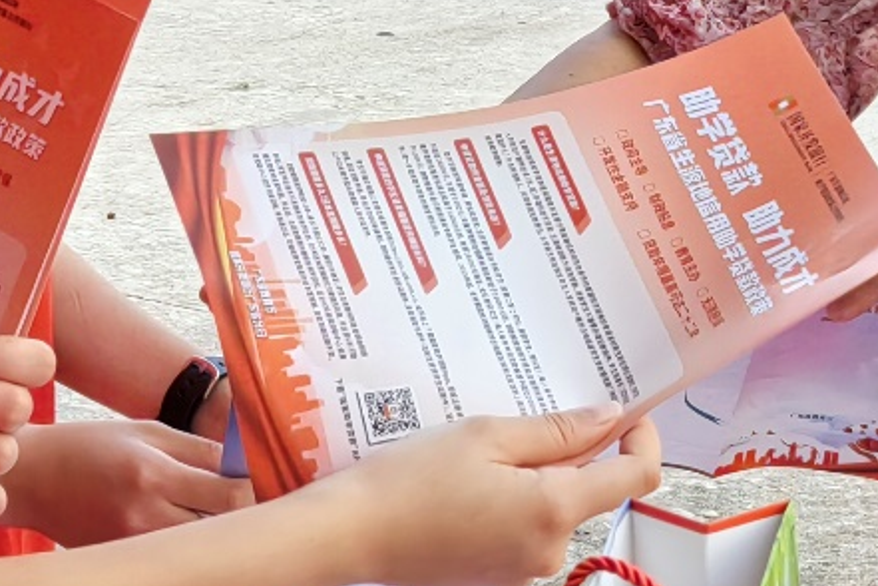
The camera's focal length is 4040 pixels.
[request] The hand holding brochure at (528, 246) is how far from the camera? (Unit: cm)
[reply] Roughly 180.4 centimetres.
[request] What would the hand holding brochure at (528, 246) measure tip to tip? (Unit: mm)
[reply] Roughly 300 millimetres.
